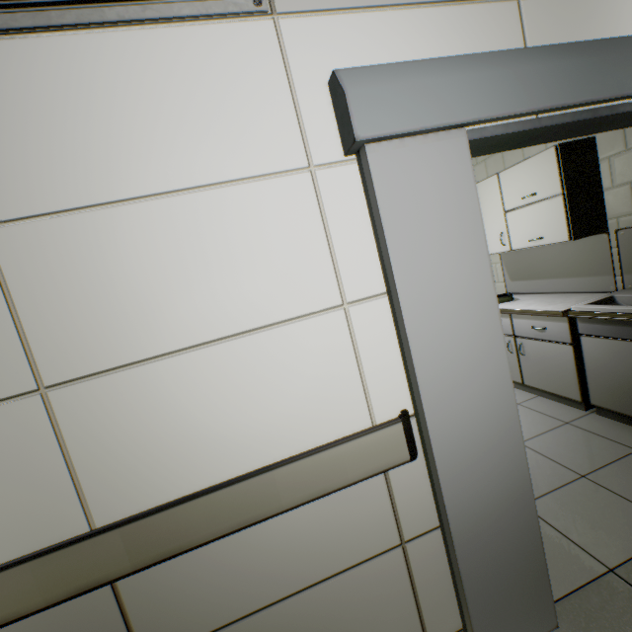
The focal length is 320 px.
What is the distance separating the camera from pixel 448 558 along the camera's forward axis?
4.33ft

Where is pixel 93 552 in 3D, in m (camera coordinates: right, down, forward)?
(-0.69, 0.73, 0.98)

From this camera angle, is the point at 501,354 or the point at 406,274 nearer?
the point at 406,274

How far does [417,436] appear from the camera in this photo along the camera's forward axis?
127cm

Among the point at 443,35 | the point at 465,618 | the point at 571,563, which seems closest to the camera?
the point at 443,35

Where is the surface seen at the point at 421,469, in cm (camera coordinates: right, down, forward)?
(43, 62, 128)

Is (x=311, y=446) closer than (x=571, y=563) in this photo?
Yes

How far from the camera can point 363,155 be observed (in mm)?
1086

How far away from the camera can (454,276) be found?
1.17 m

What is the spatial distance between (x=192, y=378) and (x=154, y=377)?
0.12 meters

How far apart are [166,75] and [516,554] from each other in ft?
7.22

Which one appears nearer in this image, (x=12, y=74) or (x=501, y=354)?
(x=12, y=74)

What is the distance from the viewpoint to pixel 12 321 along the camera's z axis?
938mm

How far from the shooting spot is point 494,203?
329 centimetres

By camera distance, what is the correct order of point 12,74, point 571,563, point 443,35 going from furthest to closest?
point 571,563, point 443,35, point 12,74

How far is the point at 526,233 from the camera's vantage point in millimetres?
3025

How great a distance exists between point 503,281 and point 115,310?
4.25m

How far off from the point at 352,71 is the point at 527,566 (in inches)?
79.6

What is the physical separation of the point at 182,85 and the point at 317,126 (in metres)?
0.45

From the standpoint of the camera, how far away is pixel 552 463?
7.59 ft

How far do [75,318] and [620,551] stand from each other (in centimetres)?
268

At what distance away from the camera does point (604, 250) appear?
281 centimetres

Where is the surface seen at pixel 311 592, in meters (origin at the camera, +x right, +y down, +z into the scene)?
(-0.02, 1.05, 1.20)
